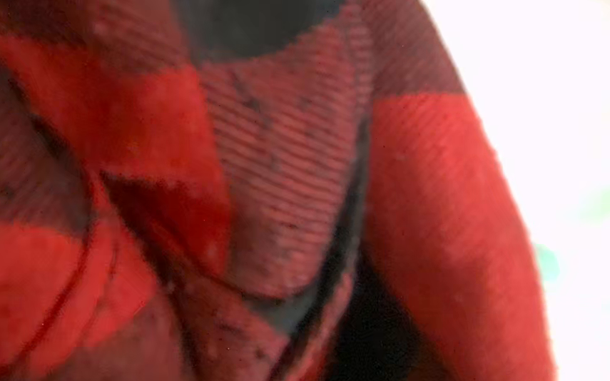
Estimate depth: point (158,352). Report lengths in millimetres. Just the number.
67
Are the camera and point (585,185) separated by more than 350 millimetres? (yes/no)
No.
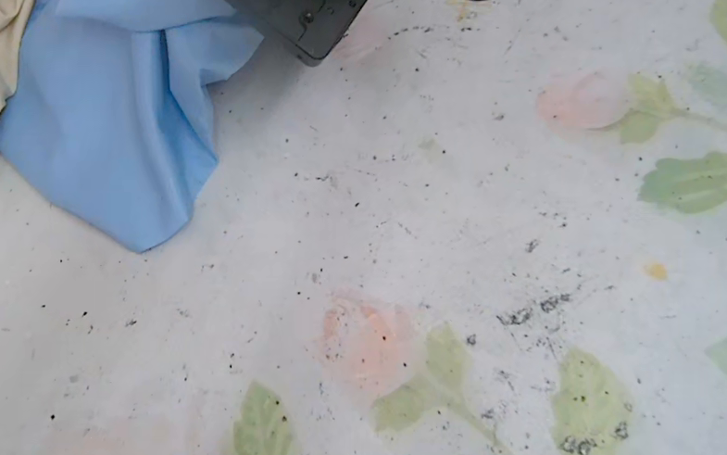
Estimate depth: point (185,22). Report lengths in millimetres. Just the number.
309
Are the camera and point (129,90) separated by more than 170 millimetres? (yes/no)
Yes.
